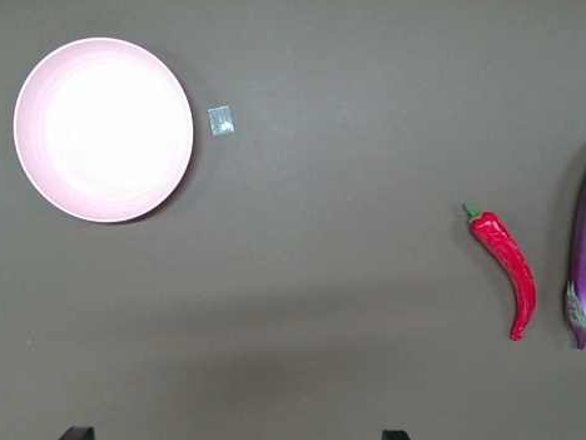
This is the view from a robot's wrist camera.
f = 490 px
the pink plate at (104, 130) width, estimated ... 0.195 m
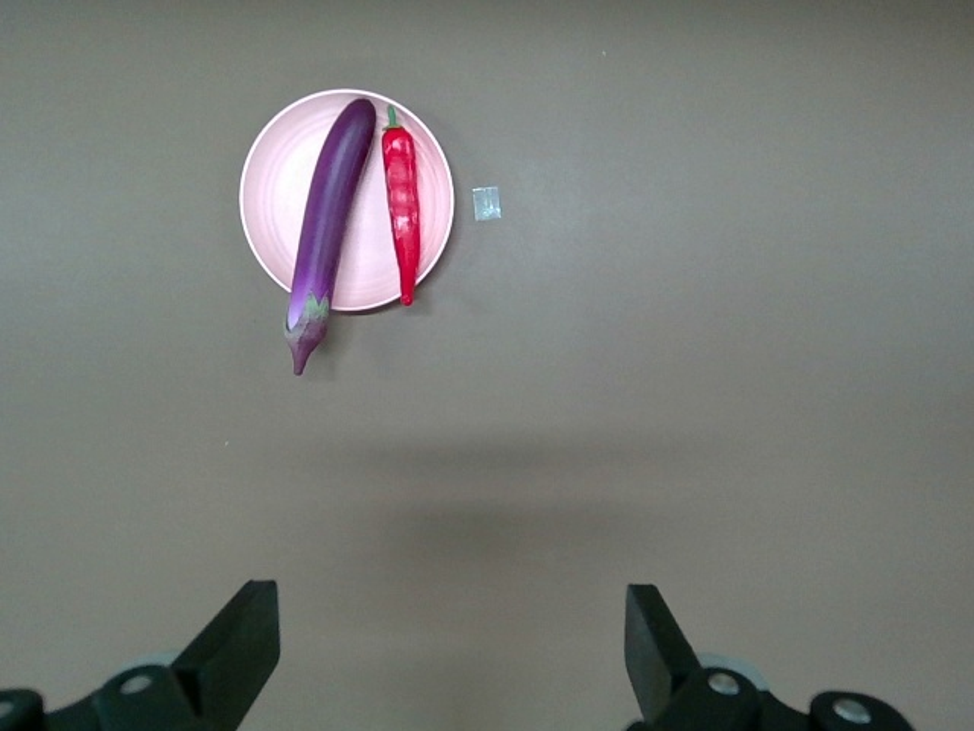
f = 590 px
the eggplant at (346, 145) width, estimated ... 0.035 m
